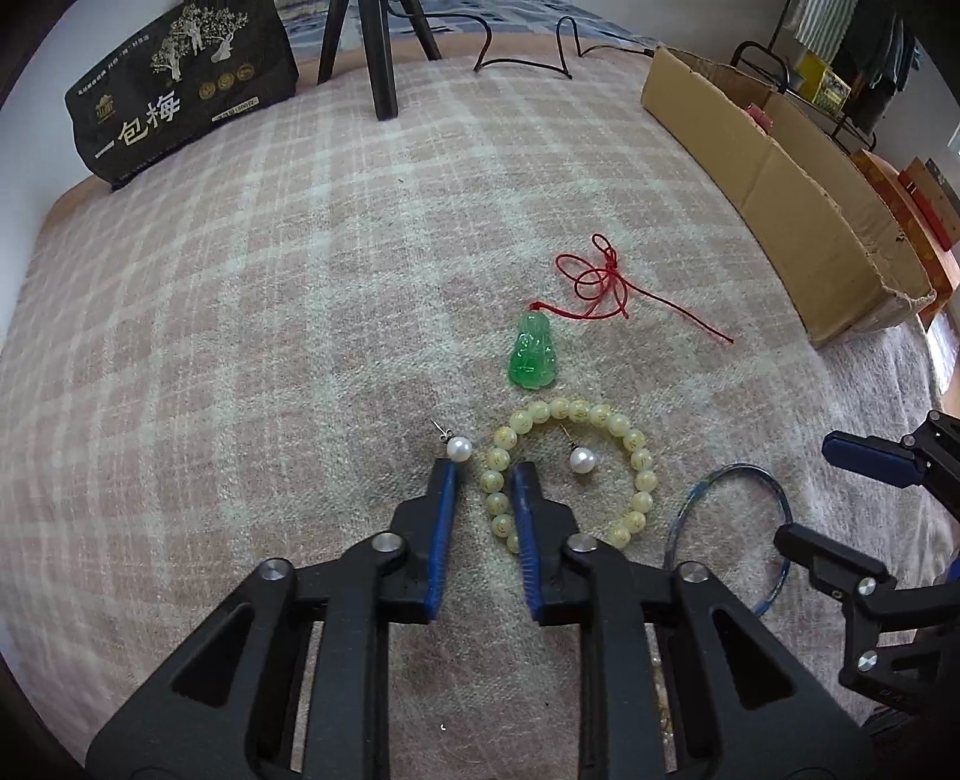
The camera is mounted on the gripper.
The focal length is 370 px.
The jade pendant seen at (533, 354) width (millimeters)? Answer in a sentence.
From the image, the width of the jade pendant seen at (533, 354) is estimated at 17 mm.

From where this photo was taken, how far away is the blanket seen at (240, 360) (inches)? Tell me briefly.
The depth of the blanket seen at (240, 360) is 5.1 in.

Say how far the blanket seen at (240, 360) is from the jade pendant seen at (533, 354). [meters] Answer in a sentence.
The direct distance between the blanket seen at (240, 360) and the jade pendant seen at (533, 354) works out to 0.119 m.

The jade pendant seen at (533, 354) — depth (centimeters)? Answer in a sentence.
From the lens, the jade pendant seen at (533, 354) is about 13.4 cm away.

